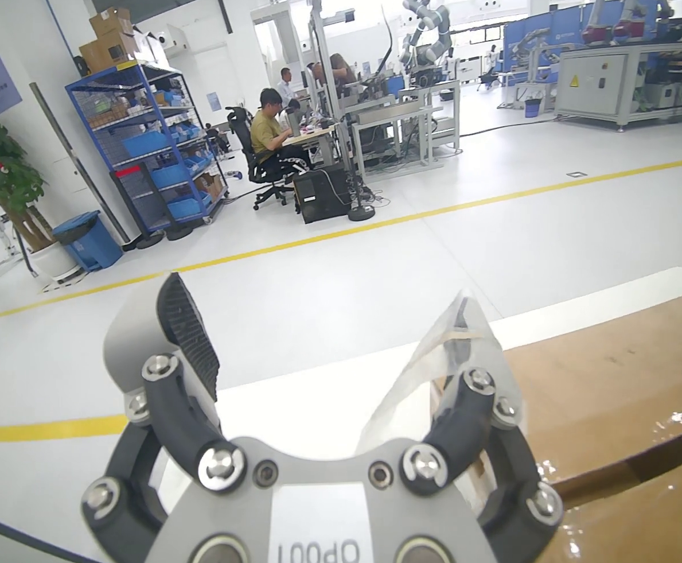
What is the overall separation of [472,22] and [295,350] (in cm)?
741.8

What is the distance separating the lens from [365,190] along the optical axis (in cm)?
294.4

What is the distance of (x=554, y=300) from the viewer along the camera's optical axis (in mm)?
1310

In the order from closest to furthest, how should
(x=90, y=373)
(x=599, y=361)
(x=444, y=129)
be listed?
(x=599, y=361)
(x=90, y=373)
(x=444, y=129)

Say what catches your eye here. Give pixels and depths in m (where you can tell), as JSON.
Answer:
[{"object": "pale floor", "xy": [554, 243], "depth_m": 1.656}, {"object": "plant", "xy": [6, 185]}, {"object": "line stand blue shelving", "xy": [146, 139], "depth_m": 2.651}, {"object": "bin", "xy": [86, 240], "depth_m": 2.527}]

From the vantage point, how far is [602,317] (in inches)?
17.59

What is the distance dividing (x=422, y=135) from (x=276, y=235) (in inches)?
88.85

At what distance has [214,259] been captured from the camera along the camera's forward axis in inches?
95.17

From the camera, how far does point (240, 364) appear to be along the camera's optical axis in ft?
4.498

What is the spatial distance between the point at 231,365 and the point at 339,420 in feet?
3.753

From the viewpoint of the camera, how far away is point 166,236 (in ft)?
10.455

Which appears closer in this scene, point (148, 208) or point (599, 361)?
point (599, 361)

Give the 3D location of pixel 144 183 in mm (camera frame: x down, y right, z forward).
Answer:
(-1092, -2184, 2888)

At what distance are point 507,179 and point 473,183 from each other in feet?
0.962

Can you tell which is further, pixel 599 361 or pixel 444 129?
pixel 444 129

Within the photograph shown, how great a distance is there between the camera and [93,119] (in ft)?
7.760

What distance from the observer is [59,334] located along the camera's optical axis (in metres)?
1.863

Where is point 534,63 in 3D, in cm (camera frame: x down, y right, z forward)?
(-362.9, 324.5, 438.4)
